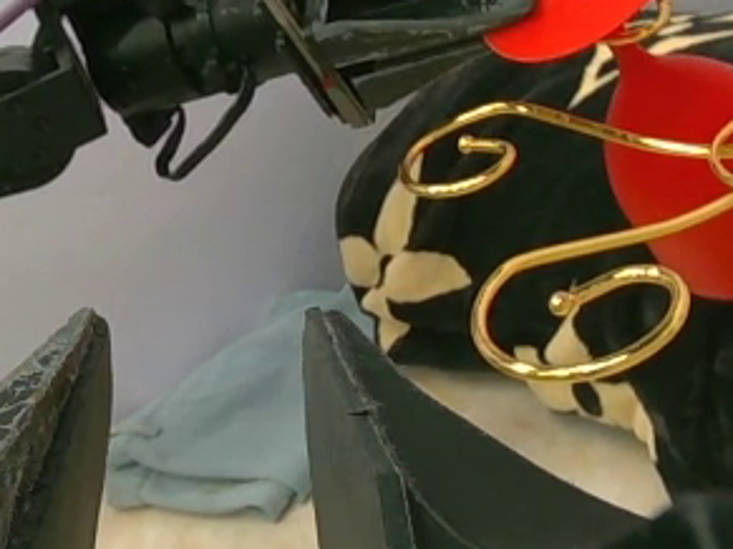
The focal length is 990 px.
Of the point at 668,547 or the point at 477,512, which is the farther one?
the point at 477,512

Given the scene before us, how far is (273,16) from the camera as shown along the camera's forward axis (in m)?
0.377

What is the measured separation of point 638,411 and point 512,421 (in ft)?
0.456

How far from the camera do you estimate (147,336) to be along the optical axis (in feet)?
2.997

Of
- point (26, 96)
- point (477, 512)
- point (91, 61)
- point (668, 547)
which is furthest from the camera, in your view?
point (91, 61)

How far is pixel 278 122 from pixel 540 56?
1.939 ft

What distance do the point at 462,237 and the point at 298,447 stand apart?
0.206 m

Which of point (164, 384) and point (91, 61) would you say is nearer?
point (91, 61)

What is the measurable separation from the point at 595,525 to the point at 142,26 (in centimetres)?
39.7

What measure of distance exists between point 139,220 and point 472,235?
324 mm

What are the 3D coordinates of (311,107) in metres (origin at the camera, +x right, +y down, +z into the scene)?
(-0.053, -0.159, 0.929)

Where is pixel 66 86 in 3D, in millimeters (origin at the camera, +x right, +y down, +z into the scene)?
(-131, -82, 415)

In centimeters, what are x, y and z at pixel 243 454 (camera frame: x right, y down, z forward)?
(-9.8, 14.0, 78.2)

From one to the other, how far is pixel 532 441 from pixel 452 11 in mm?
418

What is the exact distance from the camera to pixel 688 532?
3.9 centimetres

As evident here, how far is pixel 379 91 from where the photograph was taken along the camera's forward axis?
1.322ft

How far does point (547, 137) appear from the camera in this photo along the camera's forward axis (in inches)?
25.96

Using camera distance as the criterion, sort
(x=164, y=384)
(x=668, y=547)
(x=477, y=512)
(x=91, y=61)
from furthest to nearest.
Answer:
(x=164, y=384), (x=91, y=61), (x=477, y=512), (x=668, y=547)

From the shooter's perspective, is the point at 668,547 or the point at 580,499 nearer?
the point at 668,547

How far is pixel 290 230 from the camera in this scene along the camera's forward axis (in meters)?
0.956

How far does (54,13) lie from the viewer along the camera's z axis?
42.5 cm

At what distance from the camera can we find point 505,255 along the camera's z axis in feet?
2.327

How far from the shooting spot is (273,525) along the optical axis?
0.745 m
